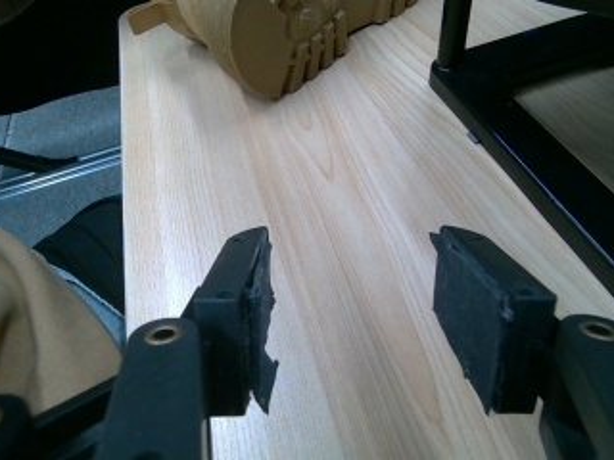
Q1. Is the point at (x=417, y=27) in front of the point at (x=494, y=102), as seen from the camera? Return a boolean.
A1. False

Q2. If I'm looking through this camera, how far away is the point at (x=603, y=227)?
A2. The depth of the point at (x=603, y=227) is 18.4 cm.

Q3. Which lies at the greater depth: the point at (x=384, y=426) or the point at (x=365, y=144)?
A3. Given the point at (x=384, y=426) and the point at (x=365, y=144), the farther one from the lens is the point at (x=365, y=144).

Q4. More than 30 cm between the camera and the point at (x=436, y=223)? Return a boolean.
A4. False

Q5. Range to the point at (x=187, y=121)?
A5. Seen from the camera, the point at (x=187, y=121) lies at a depth of 30.1 cm.

